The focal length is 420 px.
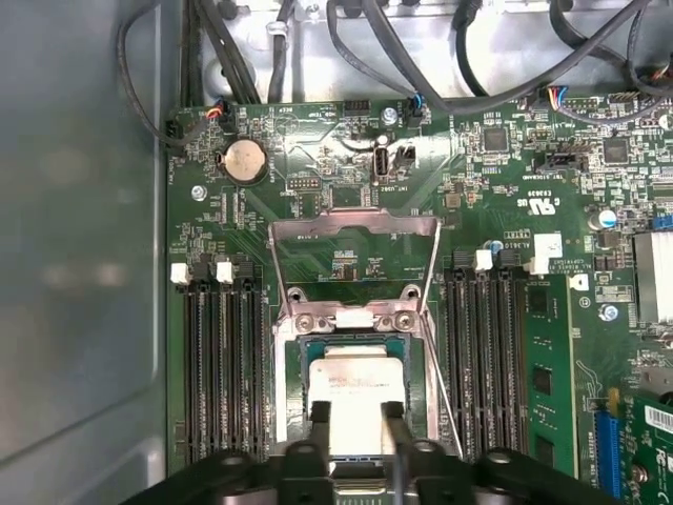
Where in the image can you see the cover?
[354, 221]

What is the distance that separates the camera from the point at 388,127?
20.5 cm

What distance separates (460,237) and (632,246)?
3.27 inches

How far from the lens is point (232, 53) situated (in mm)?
218

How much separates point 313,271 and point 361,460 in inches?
3.50

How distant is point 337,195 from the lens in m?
0.203

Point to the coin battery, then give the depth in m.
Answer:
(244,161), 0.199 m

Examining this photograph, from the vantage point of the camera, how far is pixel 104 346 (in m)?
0.153

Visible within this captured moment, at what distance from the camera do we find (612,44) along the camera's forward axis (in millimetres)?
204

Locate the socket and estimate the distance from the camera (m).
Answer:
(347, 339), 0.194 m

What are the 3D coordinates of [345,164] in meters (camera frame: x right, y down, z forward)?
(0.006, -0.045, 0.204)

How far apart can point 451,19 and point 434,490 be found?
22.4 centimetres

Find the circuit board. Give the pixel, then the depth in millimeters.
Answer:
(315, 168), 205 millimeters

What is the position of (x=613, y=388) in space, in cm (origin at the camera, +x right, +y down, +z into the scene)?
(12.5, 5.9, 18.5)

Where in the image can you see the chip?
(355, 384)

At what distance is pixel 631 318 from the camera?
19.6cm

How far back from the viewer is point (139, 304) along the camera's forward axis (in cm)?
18.1

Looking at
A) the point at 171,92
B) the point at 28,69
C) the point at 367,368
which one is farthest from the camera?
the point at 171,92

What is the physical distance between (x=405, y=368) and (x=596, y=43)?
17.2 cm

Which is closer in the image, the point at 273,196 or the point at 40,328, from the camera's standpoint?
the point at 40,328

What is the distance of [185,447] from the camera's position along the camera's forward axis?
7.65 inches

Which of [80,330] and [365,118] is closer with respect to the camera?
[80,330]
